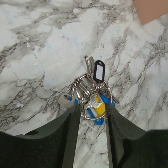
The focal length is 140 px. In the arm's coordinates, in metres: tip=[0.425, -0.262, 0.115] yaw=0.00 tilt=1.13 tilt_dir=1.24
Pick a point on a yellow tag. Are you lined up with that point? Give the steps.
Yellow tag: pixel (100, 109)
Where the gripper would land, going straight down: (60, 107)
Error right in the image ≈ 0.073 m
Error up in the image ≈ -0.003 m
Image right, in the arm's axes = (cos(yaw), sin(yaw)) = (cos(0.00), sin(0.00)) = (1.000, 0.000)
Image up, in the arm's axes = (-sin(yaw), cos(yaw)) = (0.000, 1.000)
Move = error right * image right + error up * image up = 0.073 * (1.000, 0.000) + (-0.003) * (0.000, 1.000) = (0.073, -0.003) m
Target = tip + move = (0.425, -0.262) + (0.073, -0.003) = (0.498, -0.265) m
Length of the move = sqrt(0.073^2 + (-0.003)^2) = 0.073 m
Lined up (within 0.02 m)? 0.073 >= 0.02, so no
